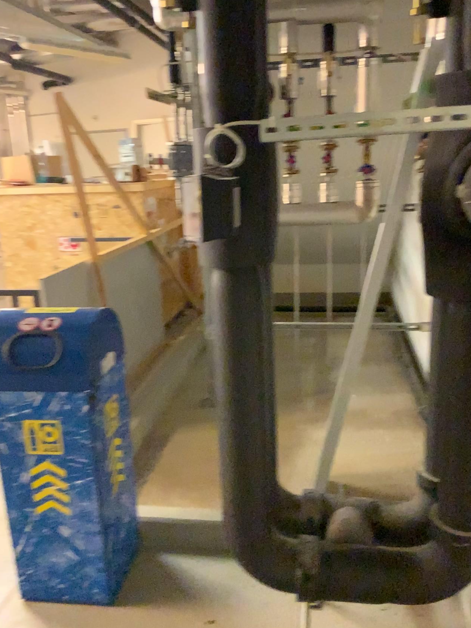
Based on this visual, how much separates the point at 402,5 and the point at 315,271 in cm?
152

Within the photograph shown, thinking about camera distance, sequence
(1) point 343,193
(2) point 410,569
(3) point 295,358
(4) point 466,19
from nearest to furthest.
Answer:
(4) point 466,19 < (2) point 410,569 < (1) point 343,193 < (3) point 295,358

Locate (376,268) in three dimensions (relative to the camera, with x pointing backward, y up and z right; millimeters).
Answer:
(-2399, 180, 568)

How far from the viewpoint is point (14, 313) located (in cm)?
208

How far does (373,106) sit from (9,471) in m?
3.09

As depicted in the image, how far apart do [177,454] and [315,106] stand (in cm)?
240

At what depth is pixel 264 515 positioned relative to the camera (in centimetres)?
182

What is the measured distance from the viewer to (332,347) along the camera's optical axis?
3.92m

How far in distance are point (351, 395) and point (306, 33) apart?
2.14 metres

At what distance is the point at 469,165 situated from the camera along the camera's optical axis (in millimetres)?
1287

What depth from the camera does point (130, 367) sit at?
4340mm

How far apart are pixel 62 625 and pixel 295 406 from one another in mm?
1959

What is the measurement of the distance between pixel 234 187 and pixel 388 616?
161cm

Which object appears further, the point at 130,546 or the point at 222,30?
the point at 130,546

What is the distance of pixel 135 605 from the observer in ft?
7.16

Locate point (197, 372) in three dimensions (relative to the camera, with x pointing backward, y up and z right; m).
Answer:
(-4.43, -0.44, -0.28)

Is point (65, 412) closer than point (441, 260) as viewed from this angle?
No

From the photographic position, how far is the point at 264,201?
5.00ft

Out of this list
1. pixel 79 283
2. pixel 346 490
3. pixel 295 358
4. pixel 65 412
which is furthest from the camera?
pixel 295 358

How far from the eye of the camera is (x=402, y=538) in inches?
76.6

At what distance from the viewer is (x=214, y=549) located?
2.45m

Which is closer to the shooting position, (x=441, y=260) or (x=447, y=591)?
(x=441, y=260)

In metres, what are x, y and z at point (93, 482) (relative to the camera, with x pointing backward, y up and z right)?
(-2.09, -0.59, -0.50)
